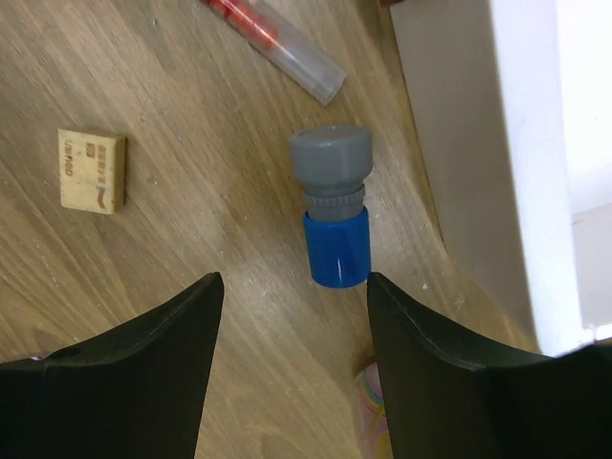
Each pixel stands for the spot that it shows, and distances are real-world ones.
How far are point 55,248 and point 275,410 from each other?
roughly 146 millimeters
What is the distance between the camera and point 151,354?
roughly 82 millimeters
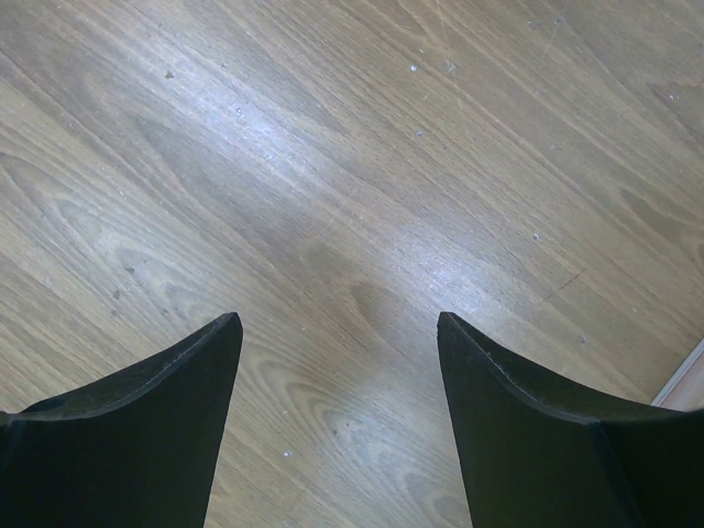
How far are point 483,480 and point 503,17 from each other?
roughly 251 millimeters
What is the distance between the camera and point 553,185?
roughly 250 millimeters
